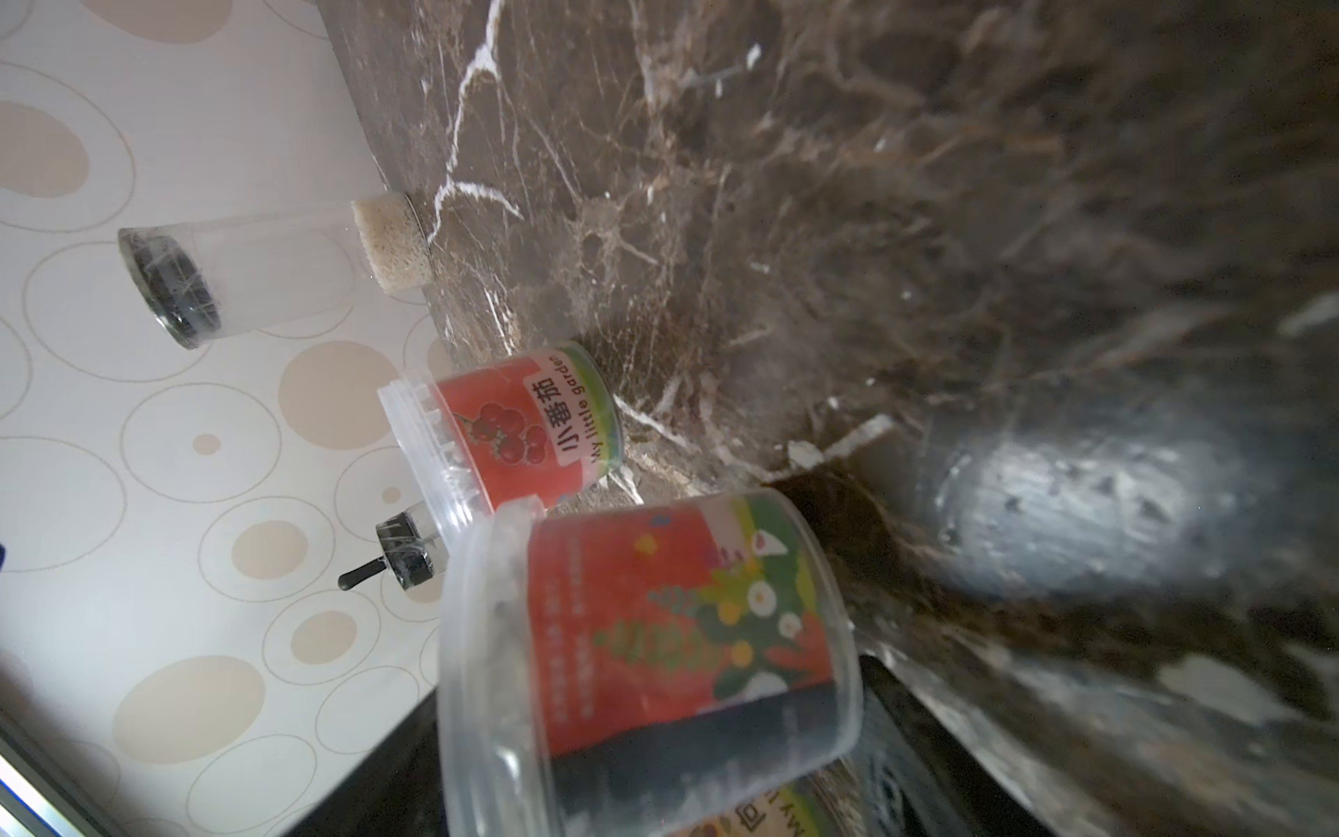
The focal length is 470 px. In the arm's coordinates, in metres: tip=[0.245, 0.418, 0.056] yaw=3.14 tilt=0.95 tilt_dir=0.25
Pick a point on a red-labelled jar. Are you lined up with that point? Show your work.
Red-labelled jar: at (653, 651)
Spot straight below the gripper: (811, 568)
Gap right in the image ≈ 0.004 m
Gap up in the image ≈ 0.025 m, after correcting for the viewing angle (in raw pixels, the point is below the landing spot)
Image right, in the arm's axes = (cos(yaw), sin(yaw)) = (cos(3.14), sin(3.14)) = (-1.000, 0.002)
Image up, in the arm's axes = (-sin(yaw), cos(yaw)) = (-0.002, -1.000)
Move = gap right × image right + gap up × image up = 0.004 × (-1.000, 0.002) + 0.025 × (-0.002, -1.000) = (-0.004, -0.025) m
Target = tip + move = (0.245, 0.418) + (-0.004, -0.025) = (0.241, 0.393) m
Length of the move = √((-0.004)² + (-0.025)²) = 0.025 m
Lined up (within 0.02 m)? 0.025 ≥ 0.02, so no
